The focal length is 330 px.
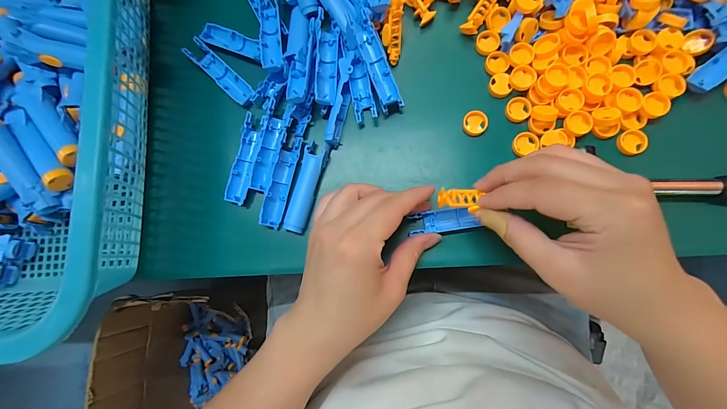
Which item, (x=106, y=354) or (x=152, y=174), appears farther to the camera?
(x=106, y=354)

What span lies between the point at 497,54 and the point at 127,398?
0.924 m

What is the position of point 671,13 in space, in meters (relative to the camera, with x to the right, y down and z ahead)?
(0.248, -0.154, 0.263)

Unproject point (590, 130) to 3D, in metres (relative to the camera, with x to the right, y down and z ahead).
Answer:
(0.181, -0.059, 0.261)

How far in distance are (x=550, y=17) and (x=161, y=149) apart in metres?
0.351

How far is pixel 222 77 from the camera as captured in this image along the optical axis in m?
0.295

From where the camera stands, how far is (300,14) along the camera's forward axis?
0.943 ft

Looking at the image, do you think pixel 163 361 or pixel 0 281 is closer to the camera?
pixel 0 281

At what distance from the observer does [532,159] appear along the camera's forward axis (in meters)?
0.208

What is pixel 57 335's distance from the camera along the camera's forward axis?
0.622 feet

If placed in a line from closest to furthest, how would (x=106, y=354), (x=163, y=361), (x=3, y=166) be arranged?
1. (x=3, y=166)
2. (x=106, y=354)
3. (x=163, y=361)

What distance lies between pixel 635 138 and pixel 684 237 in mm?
323

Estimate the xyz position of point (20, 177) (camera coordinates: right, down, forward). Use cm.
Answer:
(-26.7, -2.1, 25.7)

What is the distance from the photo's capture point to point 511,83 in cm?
27.2

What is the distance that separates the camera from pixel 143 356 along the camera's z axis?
0.746 metres

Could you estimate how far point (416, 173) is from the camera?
0.910ft

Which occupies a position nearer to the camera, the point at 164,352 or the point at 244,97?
the point at 244,97

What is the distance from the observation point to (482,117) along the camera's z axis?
0.893ft

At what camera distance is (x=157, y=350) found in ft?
2.572

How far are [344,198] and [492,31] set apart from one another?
0.194m

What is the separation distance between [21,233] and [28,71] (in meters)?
0.138

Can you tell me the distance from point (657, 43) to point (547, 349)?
11.04 inches

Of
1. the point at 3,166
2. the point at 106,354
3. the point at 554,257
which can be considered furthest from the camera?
the point at 106,354
